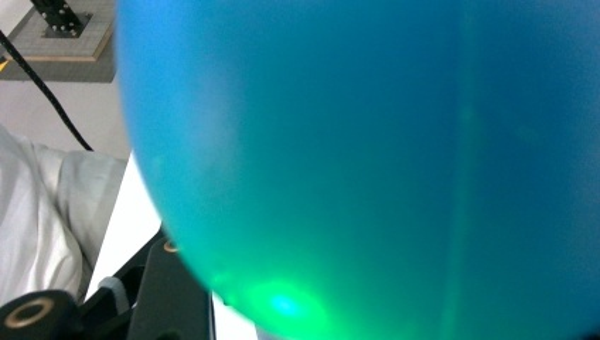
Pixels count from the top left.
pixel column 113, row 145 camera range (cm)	109.4
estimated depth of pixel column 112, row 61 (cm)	132.2
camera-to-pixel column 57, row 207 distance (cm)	35.8
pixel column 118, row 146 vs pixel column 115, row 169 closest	pixel column 115, row 169
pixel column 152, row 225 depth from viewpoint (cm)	24.8
